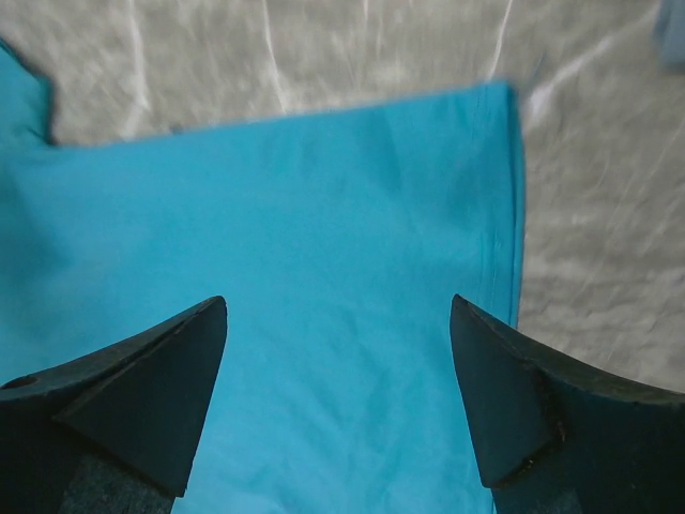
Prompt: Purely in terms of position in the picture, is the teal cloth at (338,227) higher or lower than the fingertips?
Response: Higher.

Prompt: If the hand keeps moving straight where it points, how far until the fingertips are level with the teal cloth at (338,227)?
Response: Approximately 9.7 centimetres.

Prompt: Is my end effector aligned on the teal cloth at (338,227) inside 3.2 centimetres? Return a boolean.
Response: False

